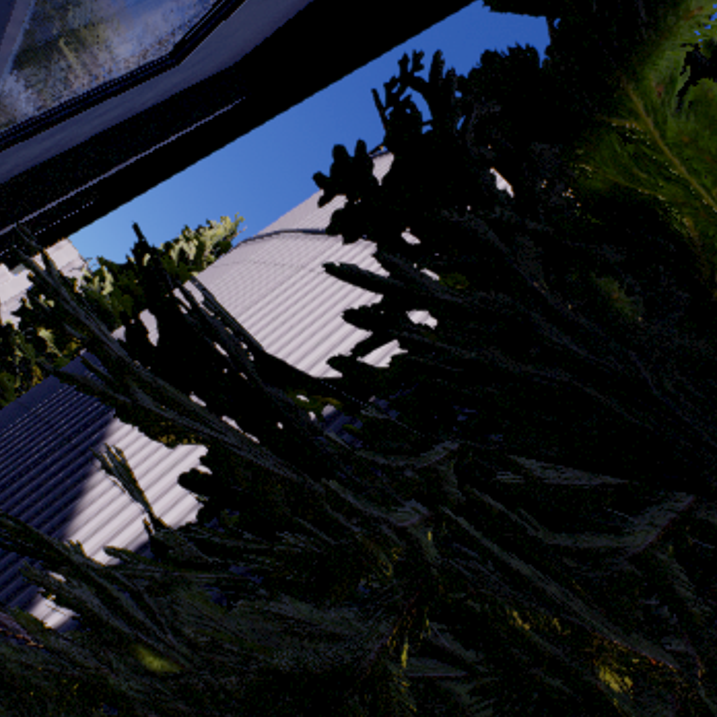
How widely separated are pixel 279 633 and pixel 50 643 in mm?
1361

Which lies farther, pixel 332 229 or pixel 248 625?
pixel 332 229

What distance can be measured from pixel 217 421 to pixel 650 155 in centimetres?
227

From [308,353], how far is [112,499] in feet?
8.08

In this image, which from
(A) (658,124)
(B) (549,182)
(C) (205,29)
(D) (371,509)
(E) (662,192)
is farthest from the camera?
(C) (205,29)

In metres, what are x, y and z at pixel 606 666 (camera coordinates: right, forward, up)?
(0.69, 1.84, -0.85)

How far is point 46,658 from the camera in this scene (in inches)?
64.6

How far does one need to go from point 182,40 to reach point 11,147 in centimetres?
202

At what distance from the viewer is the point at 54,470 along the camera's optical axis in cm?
697

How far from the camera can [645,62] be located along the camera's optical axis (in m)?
1.46

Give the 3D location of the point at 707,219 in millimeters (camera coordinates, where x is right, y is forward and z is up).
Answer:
(879, 1634, 351)

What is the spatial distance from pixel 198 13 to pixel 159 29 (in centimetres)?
47

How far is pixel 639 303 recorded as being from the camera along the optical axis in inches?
84.1

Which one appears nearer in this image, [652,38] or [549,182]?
[652,38]

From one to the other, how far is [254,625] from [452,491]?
1.04 m

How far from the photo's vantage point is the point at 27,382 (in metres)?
20.4

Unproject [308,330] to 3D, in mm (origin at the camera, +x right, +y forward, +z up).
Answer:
(-581, 7644, 330)

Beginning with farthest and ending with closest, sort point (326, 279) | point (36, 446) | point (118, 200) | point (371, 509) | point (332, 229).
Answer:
point (118, 200), point (326, 279), point (36, 446), point (332, 229), point (371, 509)

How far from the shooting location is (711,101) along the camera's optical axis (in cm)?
141

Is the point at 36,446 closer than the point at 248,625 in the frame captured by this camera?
No

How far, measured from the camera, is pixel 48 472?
22.9 ft

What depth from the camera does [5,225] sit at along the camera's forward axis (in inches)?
342

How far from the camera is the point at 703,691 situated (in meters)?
2.49
